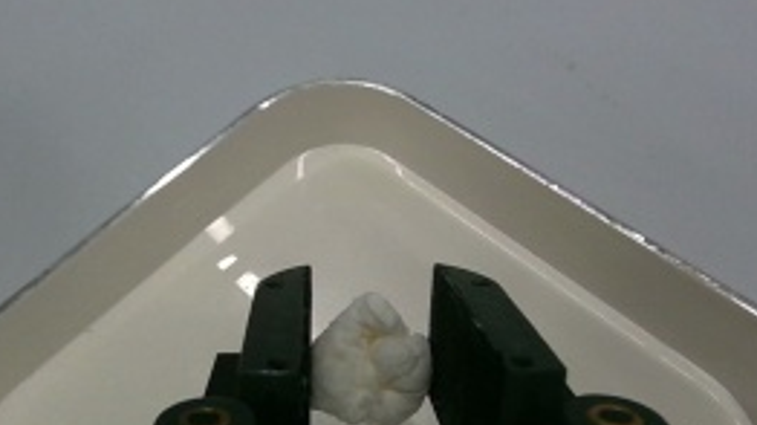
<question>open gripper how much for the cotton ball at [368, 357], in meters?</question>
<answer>0.018 m</answer>
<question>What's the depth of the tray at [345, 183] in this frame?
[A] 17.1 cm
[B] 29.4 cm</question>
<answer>[A]</answer>
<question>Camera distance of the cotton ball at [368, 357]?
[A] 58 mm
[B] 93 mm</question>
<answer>[B]</answer>
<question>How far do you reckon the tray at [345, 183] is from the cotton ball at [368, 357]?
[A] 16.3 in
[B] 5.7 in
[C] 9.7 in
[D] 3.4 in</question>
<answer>[D]</answer>
